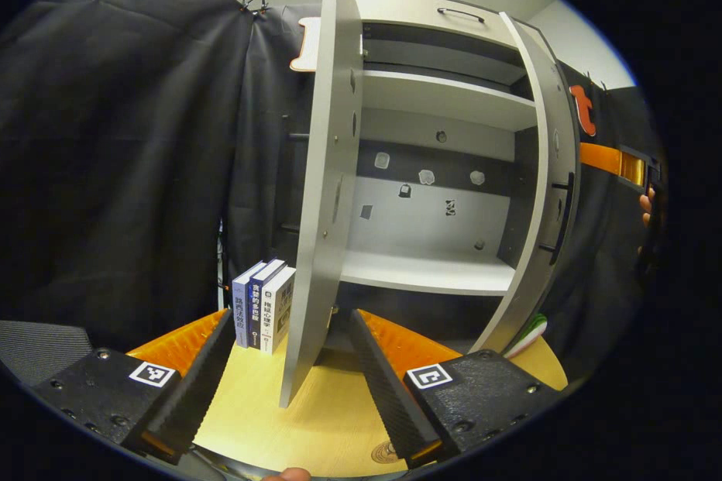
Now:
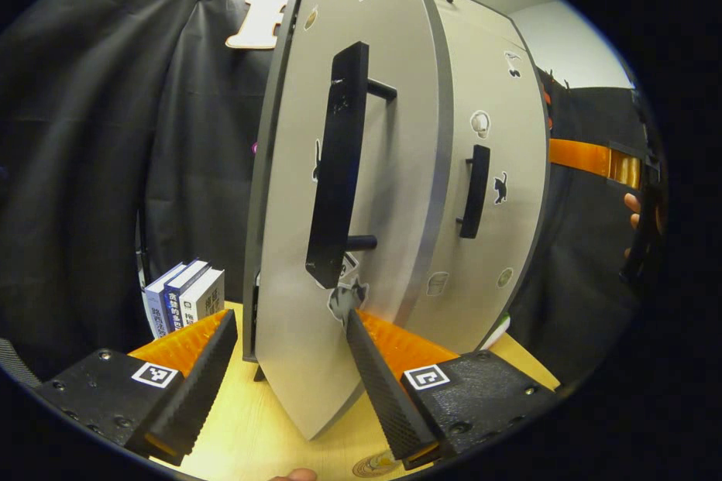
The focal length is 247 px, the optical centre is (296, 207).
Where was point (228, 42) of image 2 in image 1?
[292, 65]
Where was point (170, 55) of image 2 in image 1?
[240, 77]
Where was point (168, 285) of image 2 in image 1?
[253, 278]
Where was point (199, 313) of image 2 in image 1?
[275, 302]
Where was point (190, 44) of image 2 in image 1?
[256, 66]
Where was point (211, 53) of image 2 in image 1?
[277, 75]
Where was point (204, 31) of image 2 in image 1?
[267, 53]
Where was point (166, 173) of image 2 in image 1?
[247, 184]
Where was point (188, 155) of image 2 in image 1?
[266, 168]
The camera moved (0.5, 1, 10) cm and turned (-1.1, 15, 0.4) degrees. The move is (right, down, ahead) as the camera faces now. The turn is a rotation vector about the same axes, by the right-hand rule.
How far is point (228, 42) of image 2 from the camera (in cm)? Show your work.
In image 1: (292, 65)
Lens distortion: too large to triangulate
Estimated depth: about 57.0 cm
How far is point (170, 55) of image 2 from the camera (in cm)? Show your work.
In image 1: (240, 77)
Lens distortion: too large to triangulate
Estimated depth: about 54.4 cm
